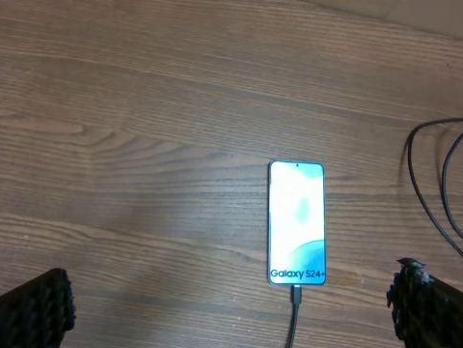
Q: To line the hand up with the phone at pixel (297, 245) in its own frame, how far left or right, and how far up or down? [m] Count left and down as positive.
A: -0.095, 0.184
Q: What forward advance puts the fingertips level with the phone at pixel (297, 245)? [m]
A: 0.249
